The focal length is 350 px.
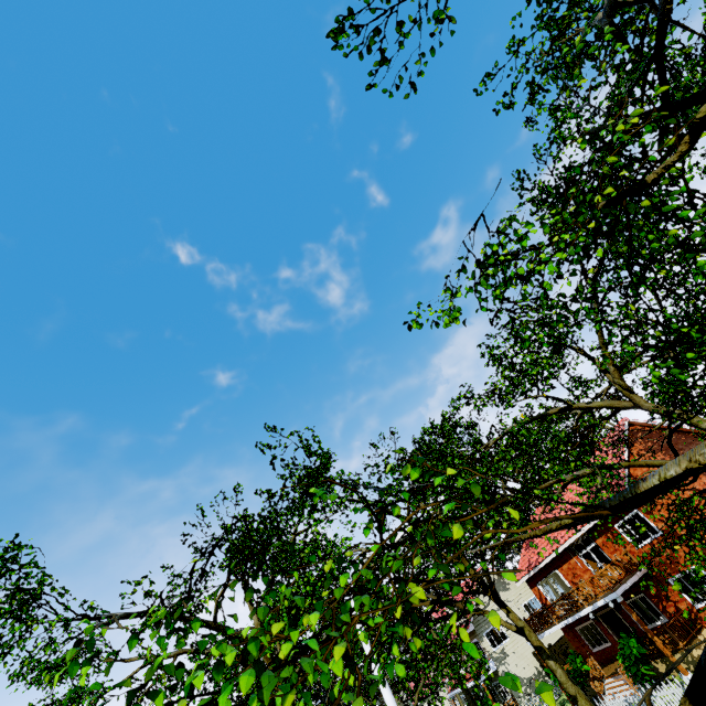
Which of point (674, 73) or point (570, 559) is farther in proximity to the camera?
point (570, 559)

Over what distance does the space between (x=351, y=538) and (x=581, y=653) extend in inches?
995

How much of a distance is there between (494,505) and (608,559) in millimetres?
28172

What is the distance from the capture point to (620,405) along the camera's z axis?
12750 mm

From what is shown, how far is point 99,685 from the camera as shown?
2.49 metres

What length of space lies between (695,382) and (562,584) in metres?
26.4

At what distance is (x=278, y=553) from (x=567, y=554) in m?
20.1

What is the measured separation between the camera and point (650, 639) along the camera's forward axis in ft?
58.5

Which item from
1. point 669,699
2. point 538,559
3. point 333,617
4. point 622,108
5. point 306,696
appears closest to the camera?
point 306,696

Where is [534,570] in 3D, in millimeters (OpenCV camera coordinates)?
(13052, 15671, 25391)

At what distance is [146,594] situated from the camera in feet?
36.7

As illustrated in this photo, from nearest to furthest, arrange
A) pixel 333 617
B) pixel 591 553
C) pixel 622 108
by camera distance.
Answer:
pixel 333 617
pixel 622 108
pixel 591 553

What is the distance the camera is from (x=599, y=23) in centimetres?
660

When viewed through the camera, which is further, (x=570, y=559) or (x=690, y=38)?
(x=570, y=559)

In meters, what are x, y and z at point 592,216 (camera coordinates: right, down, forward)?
(3.36, -1.91, 4.94)

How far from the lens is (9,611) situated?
964 cm

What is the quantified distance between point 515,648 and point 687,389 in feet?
111

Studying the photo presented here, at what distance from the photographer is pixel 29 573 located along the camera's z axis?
9.16 m

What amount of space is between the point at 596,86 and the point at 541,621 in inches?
1117

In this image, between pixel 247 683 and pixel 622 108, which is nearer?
pixel 247 683

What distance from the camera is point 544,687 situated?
6.89ft

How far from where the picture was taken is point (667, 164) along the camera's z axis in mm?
4254

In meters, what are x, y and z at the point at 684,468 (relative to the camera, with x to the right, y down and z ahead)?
(2.24, 0.78, 2.39)
